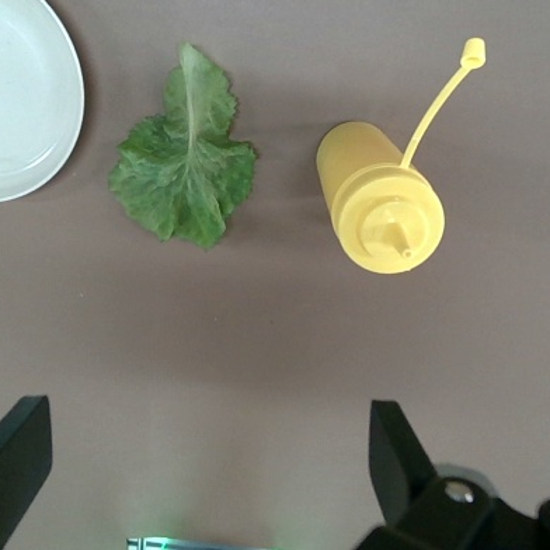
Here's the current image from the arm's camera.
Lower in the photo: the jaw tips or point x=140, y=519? Point x=140, y=519
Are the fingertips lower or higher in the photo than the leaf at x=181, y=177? Lower
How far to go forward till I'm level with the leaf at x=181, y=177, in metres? Approximately 0.307 m
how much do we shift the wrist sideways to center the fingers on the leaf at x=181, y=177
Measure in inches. Left by 1.8 in
